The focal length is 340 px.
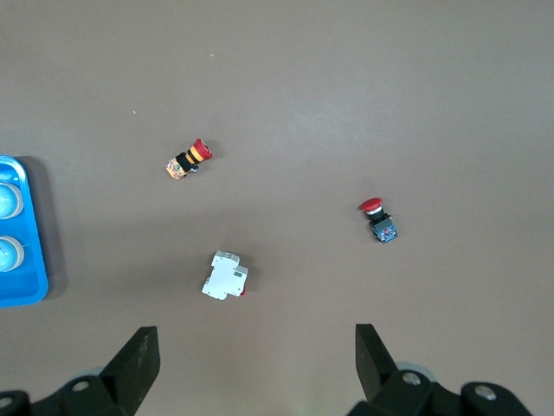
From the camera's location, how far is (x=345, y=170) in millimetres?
611

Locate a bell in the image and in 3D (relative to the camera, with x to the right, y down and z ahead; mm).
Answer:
[8,252], at (-473, 75, 579)

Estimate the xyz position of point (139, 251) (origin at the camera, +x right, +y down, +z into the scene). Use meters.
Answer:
(-0.258, 0.078, 0.619)

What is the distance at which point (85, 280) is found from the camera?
623 millimetres

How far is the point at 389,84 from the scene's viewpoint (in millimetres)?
592

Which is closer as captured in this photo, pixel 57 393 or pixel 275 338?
pixel 57 393

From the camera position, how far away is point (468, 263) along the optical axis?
2.115 ft

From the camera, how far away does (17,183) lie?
1.934ft

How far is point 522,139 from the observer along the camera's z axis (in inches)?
24.15

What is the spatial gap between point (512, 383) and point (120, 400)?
838mm

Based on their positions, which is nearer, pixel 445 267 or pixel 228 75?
pixel 228 75

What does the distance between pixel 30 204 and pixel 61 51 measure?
10.43 inches

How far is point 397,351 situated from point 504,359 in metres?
0.22

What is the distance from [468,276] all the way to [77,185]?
0.75 meters

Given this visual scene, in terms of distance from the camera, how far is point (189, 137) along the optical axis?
59.3 cm

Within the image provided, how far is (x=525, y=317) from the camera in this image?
26.19 inches

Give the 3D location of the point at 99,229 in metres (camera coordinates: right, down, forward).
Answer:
(-0.328, 0.036, 0.610)

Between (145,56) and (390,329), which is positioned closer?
(145,56)
